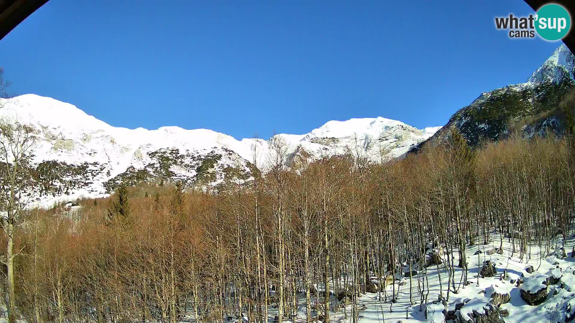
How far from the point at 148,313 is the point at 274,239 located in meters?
9.52

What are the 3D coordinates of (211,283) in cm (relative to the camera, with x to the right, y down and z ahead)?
(-593, 959, 2592)

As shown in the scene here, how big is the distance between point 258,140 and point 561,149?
3242cm

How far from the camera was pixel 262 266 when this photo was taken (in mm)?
24656

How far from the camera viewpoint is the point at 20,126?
1675 cm

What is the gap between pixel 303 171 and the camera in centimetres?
2753

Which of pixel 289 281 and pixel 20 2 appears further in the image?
pixel 289 281

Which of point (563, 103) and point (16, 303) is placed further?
point (563, 103)

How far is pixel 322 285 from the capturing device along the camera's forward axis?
2788cm

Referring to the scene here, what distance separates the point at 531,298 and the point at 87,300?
35.4 metres

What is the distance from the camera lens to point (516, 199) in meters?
28.2

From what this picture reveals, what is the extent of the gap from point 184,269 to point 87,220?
41.8 metres

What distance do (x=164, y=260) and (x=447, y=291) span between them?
1867cm

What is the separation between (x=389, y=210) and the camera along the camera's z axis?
2825cm

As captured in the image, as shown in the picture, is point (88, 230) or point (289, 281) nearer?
point (289, 281)

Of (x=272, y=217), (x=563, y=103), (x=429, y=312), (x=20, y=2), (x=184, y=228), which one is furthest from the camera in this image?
(x=563, y=103)

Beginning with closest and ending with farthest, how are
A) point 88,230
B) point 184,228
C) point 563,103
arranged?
point 184,228
point 88,230
point 563,103

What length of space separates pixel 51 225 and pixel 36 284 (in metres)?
14.7

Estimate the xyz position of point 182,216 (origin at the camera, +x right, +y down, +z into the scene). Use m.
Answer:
(-11.67, 6.16, 36.66)

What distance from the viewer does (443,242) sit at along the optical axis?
28812 mm

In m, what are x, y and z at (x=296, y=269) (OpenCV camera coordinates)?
(0.74, 8.50, 25.91)

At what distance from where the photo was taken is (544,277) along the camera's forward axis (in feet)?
64.1

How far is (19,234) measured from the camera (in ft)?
102
